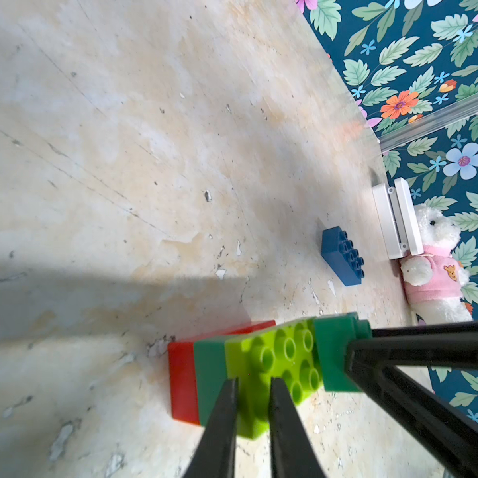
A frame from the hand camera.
Which side of the frame, right or left, would you cut away to lose the red brick at (183, 381) while keeping the loose blue brick at (341, 256)?
A. left B. right
=> A
Which side of the red brick at (183, 381) needs a block so the lime-green brick at (285, 356) can't slide sideways into it, left or right, from the camera's view?
A. right B. left
=> A
Which side should I shove the end dark-green brick at (332, 356) from, right or left, so it slides out of the frame across the more distant side edge?
A. left B. right
=> B
Assuming identical actual sizes, which would cover fewer pixels: the red brick at (183, 381) or the loose blue brick at (341, 256)?
A. the loose blue brick B. the red brick
=> A
Moving sideways at a steady speed, the loose blue brick at (341, 256) would exit the picture quickest by heading which way, right or left?
A. left B. right
=> B
